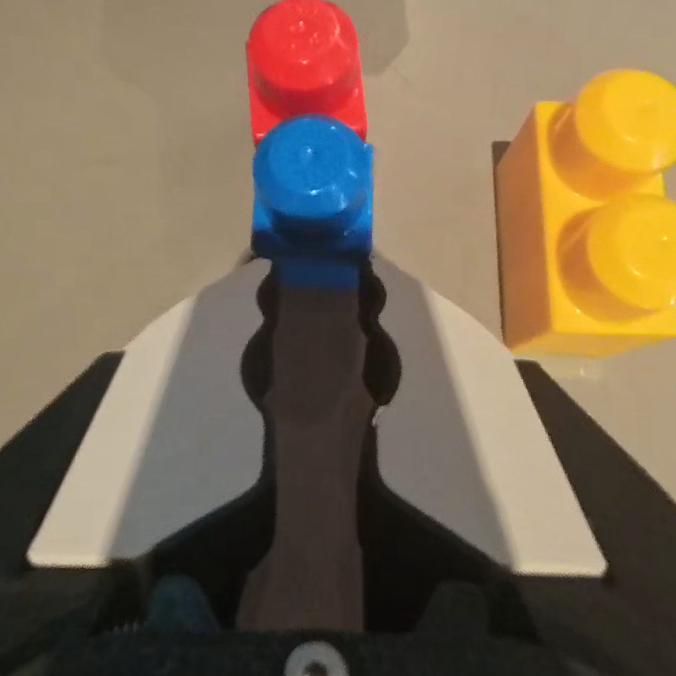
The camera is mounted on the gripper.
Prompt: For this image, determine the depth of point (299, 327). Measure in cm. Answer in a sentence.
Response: The camera sees point (299, 327) at a depth of 17.1 centimetres.

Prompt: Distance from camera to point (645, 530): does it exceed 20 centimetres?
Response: Nope.

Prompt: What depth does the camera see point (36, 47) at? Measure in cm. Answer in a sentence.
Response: The camera is separated from point (36, 47) by 18.7 centimetres.

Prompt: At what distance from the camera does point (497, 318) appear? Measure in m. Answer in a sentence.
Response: In this image, the depth of point (497, 318) is roughly 0.172 metres.

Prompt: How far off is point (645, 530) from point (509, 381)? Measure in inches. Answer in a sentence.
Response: Point (645, 530) lies at a distance from point (509, 381) of about 1.1 inches.

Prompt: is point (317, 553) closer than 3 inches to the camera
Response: Nope.

